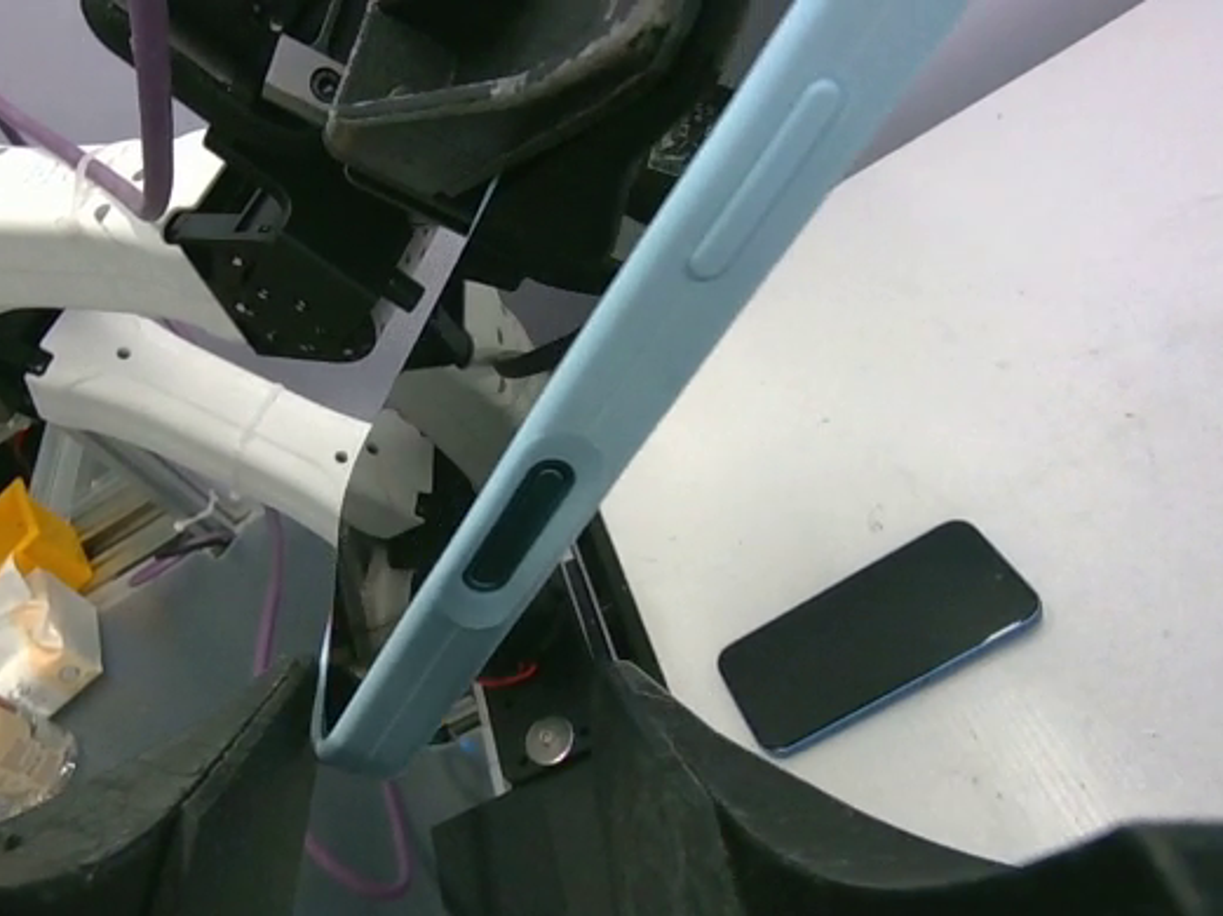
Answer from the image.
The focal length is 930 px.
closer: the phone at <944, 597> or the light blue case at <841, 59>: the light blue case
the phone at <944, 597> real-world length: 14.3 centimetres
